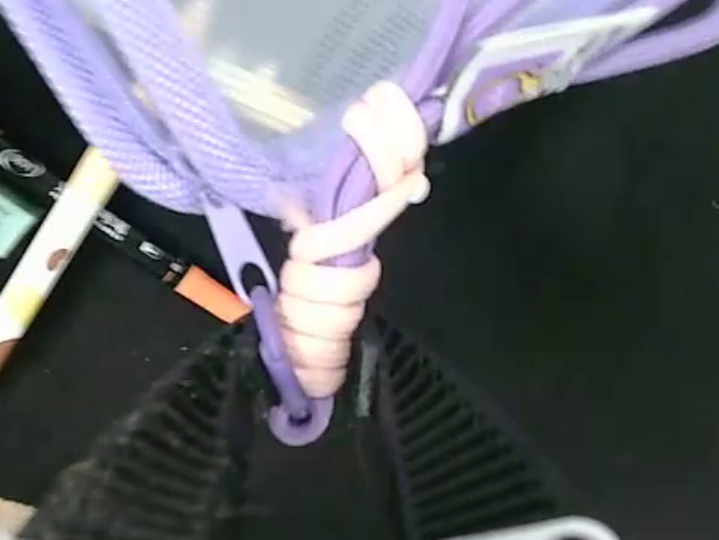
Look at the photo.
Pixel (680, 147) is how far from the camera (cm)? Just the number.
25.8
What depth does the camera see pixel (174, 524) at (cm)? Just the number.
8.3
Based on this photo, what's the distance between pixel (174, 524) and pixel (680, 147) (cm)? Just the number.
23.9
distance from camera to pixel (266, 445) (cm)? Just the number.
25.3
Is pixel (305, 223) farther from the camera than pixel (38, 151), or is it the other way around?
pixel (38, 151)
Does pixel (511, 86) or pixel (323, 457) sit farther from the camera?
pixel (323, 457)
